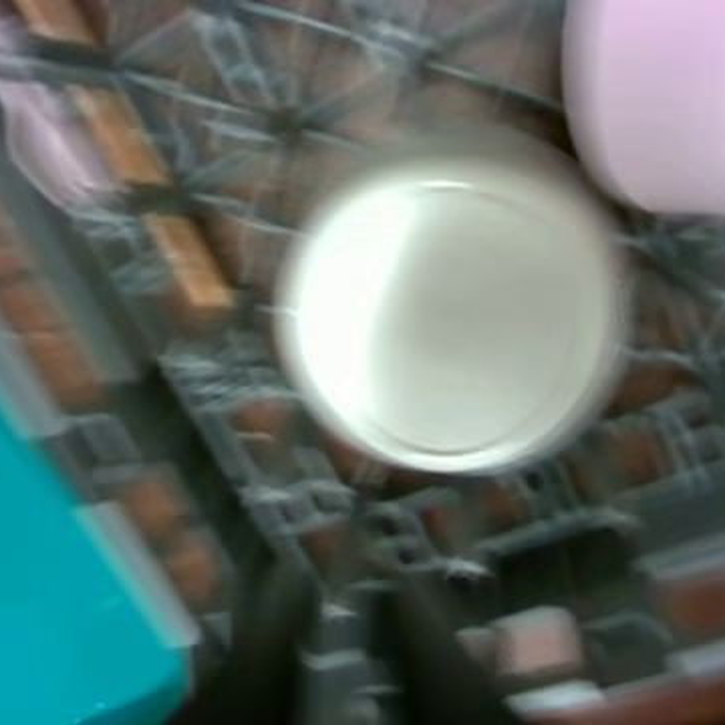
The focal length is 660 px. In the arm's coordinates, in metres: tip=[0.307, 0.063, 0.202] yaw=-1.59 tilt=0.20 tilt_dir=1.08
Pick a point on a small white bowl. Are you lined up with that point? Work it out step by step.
Small white bowl: pixel (452, 284)
Going straight down, the gripper lands at: (411, 359)
Gap right in the picture ≈ 0.012 m
Gap up in the picture ≈ 0.022 m
Picture right, in the arm's axes = (cos(yaw), sin(yaw)) = (cos(-1.59), sin(-1.59)) = (-0.019, -1.000)
Picture up, in the arm's axes = (-sin(yaw), cos(yaw)) = (1.000, -0.019)
Move = gap right × picture right + gap up × picture up = 0.012 × (-0.019, -1.000) + 0.022 × (1.000, -0.019) = (0.022, -0.012) m
Goal = tip + move = (0.307, 0.063) + (0.022, -0.012) = (0.329, 0.051) m
Length of the move = √(0.022² + (-0.012)²) = 0.025 m
Lined up (within 0.02 m)? 0.025 ≥ 0.02, so no
